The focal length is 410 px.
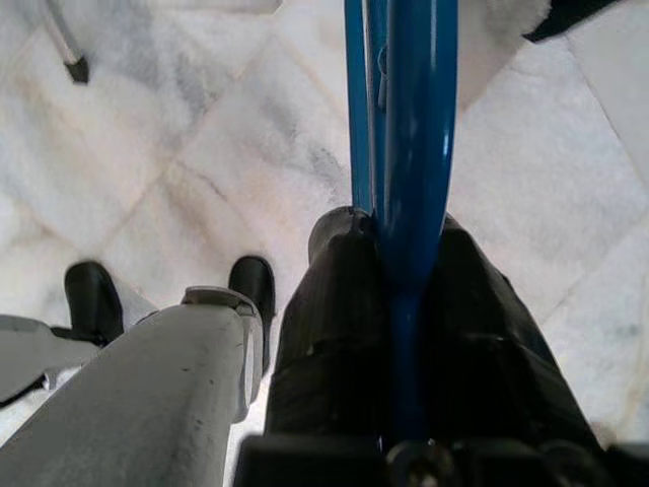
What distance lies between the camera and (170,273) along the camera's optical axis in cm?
62.9

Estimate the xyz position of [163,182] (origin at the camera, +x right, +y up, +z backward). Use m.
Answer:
(-0.245, 0.085, -0.618)

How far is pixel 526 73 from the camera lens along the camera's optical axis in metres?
0.635

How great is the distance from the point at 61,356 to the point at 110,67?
414 millimetres

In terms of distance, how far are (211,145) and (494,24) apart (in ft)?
1.549

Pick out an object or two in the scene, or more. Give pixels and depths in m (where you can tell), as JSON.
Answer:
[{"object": "marble floor", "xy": [203, 151], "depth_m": 0.611}, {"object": "blue hanger", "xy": [405, 133]}]

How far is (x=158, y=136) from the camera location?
23.97 inches

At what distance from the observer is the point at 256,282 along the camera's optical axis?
0.600m

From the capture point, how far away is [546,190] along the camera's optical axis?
0.657 m

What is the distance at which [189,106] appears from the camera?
60.9cm

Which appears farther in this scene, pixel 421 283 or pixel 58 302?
pixel 58 302

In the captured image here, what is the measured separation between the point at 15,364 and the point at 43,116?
1.269ft

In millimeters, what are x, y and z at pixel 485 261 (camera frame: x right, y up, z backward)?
(27, -4, -69)

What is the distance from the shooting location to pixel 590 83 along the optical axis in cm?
64.3

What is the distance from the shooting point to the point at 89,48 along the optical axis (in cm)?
60.0

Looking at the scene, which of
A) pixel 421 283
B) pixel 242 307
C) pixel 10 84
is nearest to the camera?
pixel 421 283

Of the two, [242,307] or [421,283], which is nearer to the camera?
[421,283]

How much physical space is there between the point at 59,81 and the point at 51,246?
9.69 inches
